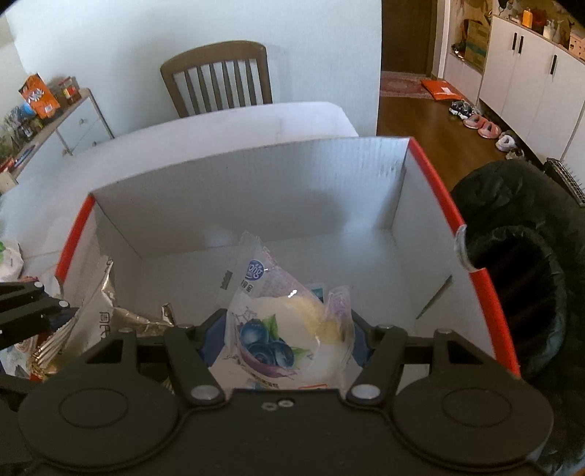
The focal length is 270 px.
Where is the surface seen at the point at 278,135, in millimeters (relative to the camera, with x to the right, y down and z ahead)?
(-13, -175, 391)

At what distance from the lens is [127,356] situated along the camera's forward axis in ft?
0.221

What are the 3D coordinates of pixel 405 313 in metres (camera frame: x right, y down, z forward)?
(0.103, 0.055, 0.217)

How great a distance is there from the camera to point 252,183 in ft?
0.709

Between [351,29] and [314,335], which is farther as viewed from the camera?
[351,29]

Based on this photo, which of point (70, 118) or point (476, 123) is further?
point (476, 123)

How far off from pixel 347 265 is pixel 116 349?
8.24 inches

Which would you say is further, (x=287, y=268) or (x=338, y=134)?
(x=338, y=134)

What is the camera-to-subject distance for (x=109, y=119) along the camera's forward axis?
1031mm

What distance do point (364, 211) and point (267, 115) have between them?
291 millimetres

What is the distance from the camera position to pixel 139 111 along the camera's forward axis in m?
1.029

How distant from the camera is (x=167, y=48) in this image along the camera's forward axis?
803mm

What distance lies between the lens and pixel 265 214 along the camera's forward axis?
24.5cm

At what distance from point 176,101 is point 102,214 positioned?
1.036 meters

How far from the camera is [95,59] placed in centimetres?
75.0

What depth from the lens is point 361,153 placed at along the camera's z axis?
7.68 inches

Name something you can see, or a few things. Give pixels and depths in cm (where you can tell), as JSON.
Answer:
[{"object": "wooden chair", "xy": [219, 81], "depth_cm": 95.4}, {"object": "clear blueberry bread packet", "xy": [278, 330]}, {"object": "black jacket", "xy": [519, 256], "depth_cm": 29.3}]

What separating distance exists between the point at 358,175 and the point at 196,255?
0.179 metres
